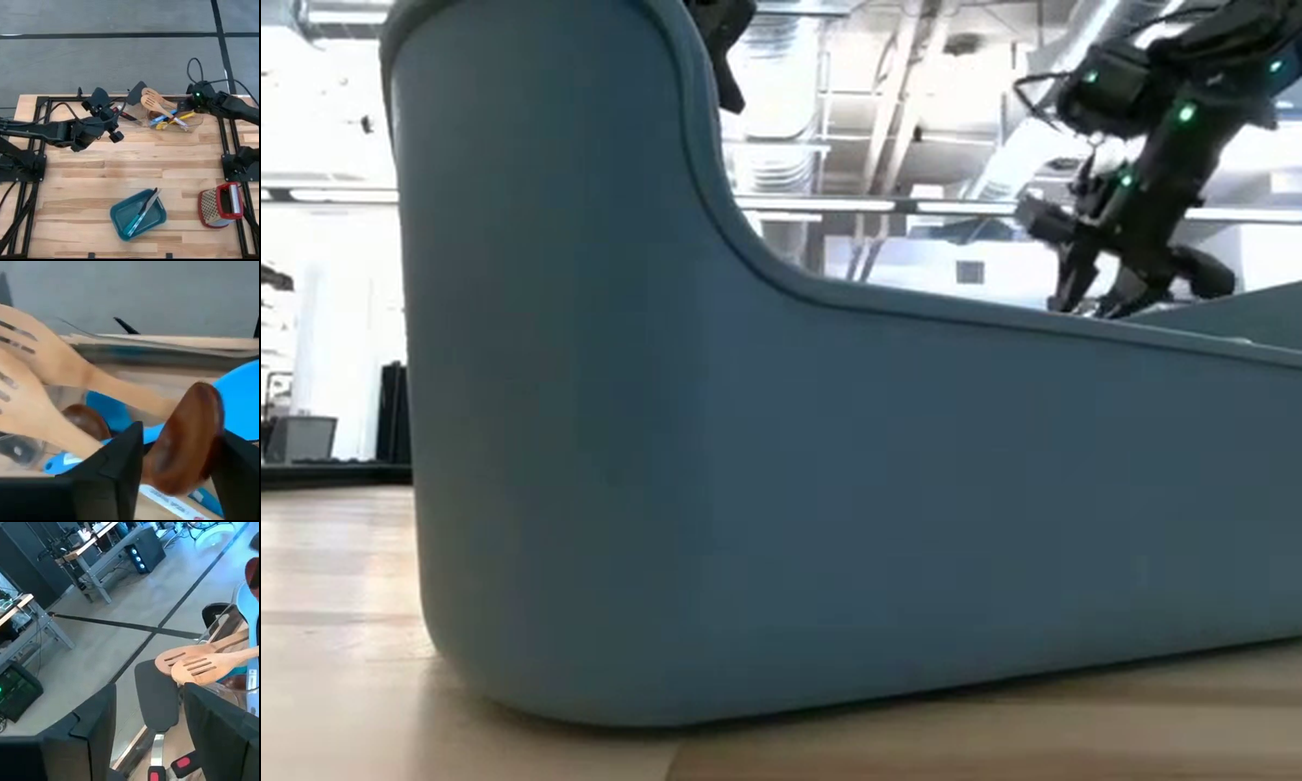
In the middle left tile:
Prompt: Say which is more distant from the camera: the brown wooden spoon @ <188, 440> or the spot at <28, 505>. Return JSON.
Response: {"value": "brown wooden spoon @ <188, 440>"}

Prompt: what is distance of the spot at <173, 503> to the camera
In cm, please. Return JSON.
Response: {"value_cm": 18.1}

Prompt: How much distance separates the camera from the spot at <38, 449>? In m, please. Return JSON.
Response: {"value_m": 0.303}

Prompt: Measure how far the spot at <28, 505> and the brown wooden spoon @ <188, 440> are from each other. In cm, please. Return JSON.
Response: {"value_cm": 6.6}

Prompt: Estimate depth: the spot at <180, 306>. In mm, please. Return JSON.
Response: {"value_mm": 1310}

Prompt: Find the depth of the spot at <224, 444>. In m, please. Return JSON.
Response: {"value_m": 0.077}

